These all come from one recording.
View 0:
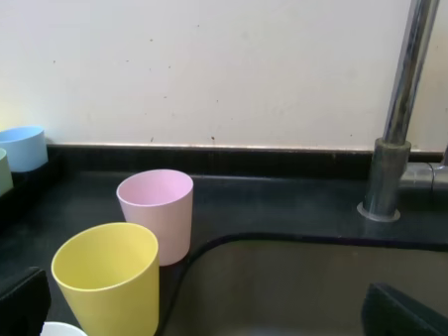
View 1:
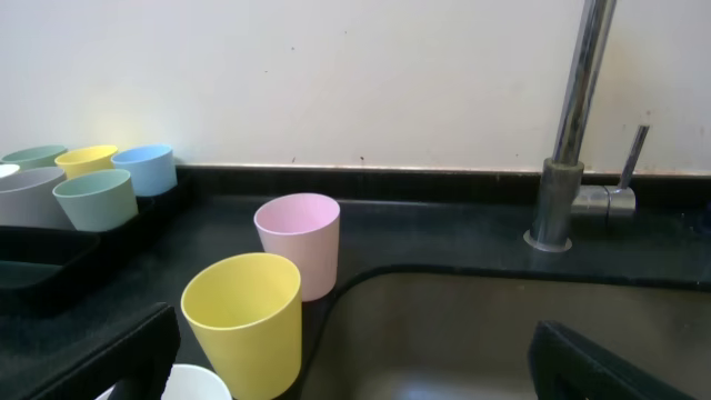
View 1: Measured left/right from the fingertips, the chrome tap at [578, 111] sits 21 cm right.
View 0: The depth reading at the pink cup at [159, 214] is 31 cm.
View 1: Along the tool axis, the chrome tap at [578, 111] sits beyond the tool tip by 28 cm.
